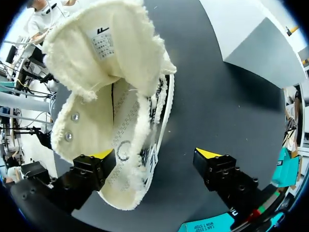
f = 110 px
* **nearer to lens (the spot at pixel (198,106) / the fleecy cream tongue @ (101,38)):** The fleecy cream tongue @ (101,38).
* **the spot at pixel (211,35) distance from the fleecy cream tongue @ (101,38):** 9.0 in.
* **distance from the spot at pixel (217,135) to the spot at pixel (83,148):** 7.4 in.
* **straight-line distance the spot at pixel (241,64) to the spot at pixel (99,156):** 10.7 in.
